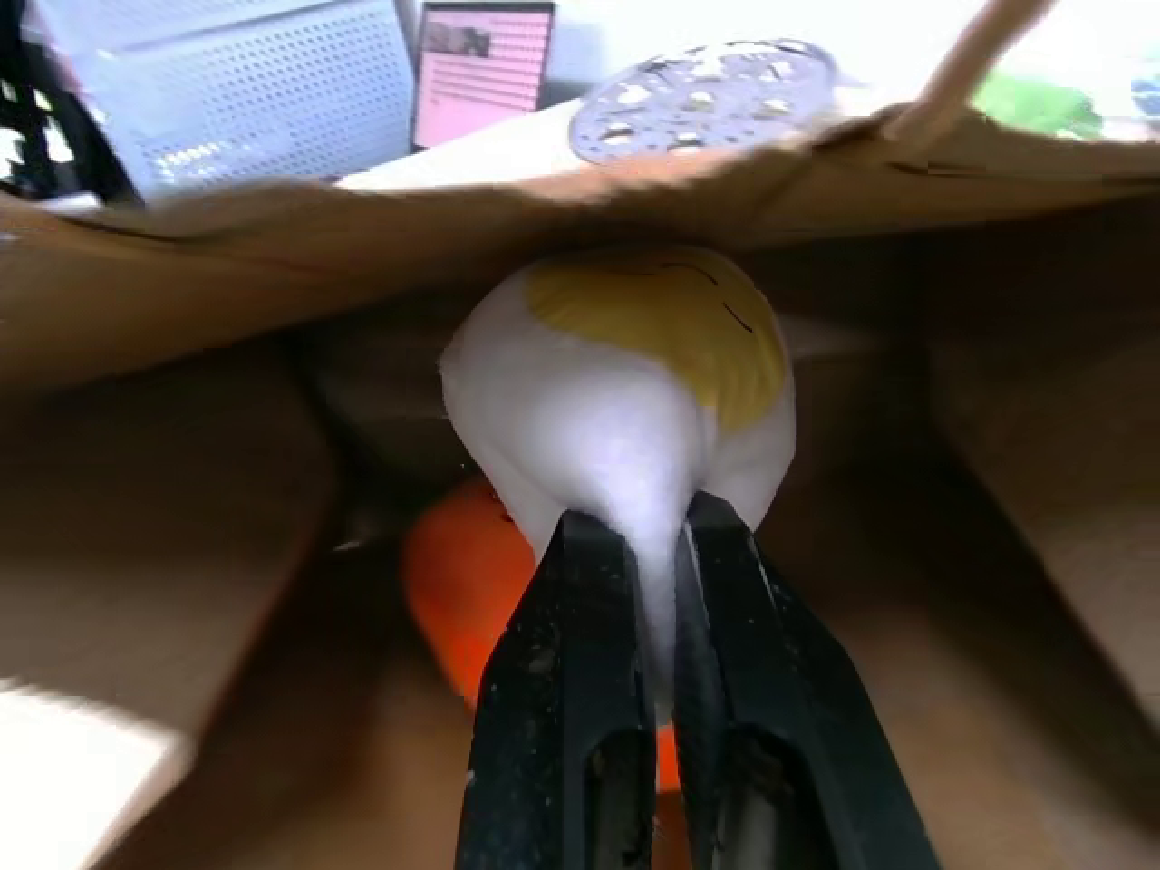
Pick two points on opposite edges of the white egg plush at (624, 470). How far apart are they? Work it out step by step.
Real span: about 4.9 cm
Opposite edges: (529, 543), (786, 347)
Span in pixels = sqrt((786 - 529)^2 + (543 - 347)^2) = 323 px
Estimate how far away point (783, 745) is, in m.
0.06
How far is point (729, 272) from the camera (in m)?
0.11
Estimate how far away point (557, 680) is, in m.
0.07
